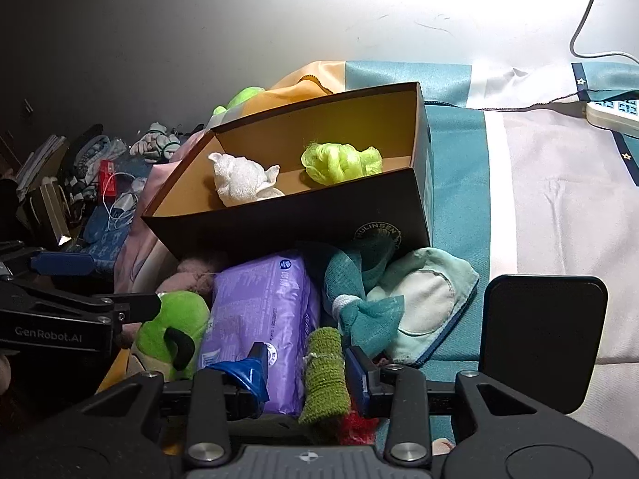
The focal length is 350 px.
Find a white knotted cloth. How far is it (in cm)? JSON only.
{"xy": [243, 178], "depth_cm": 46.2}
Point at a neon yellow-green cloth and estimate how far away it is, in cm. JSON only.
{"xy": [340, 162], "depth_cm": 40.7}
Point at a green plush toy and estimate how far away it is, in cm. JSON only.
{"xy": [173, 326], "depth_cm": 27.4}
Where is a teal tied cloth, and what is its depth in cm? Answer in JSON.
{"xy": [363, 308], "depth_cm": 26.9}
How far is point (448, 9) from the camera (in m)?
0.434
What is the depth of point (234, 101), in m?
0.667
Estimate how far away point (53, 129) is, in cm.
120.7
